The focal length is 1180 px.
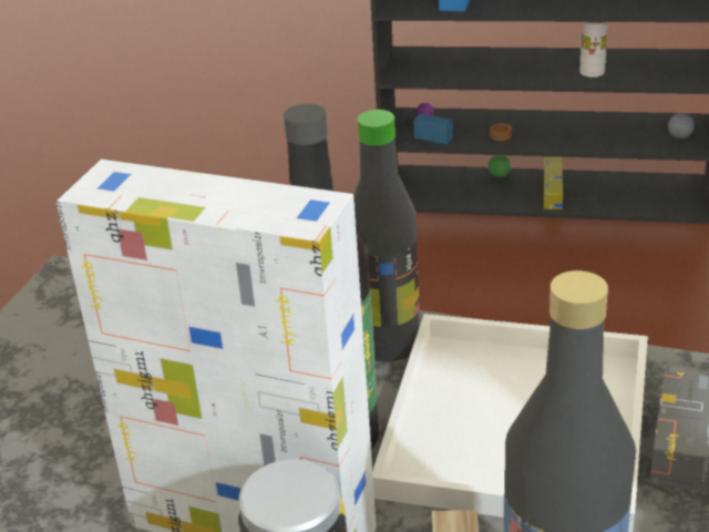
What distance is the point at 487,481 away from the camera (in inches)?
36.87

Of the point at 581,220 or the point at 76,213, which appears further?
the point at 581,220

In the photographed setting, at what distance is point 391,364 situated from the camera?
1069mm

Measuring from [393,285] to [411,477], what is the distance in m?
0.183

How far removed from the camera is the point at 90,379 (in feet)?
3.528

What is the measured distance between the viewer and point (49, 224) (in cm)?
289.4

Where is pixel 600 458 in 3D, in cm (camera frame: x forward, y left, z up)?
(67.0, -13.8, -10.8)

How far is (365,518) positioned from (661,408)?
257 mm

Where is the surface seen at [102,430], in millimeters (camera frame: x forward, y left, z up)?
(1016, 218, -142)

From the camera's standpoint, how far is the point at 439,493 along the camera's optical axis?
91.1 centimetres

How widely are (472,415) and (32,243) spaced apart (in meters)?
2.032

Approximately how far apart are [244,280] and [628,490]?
26.1 cm

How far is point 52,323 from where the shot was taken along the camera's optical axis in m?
1.152

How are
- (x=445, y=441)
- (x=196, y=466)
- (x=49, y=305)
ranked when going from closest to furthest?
(x=196, y=466) < (x=445, y=441) < (x=49, y=305)

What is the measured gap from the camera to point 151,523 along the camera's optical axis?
909mm

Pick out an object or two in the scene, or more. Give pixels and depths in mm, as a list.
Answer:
- box (221, 337): 768 mm
- bottle (571, 428): 665 mm

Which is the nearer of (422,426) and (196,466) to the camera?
(196,466)

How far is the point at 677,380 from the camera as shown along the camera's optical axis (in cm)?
97.2
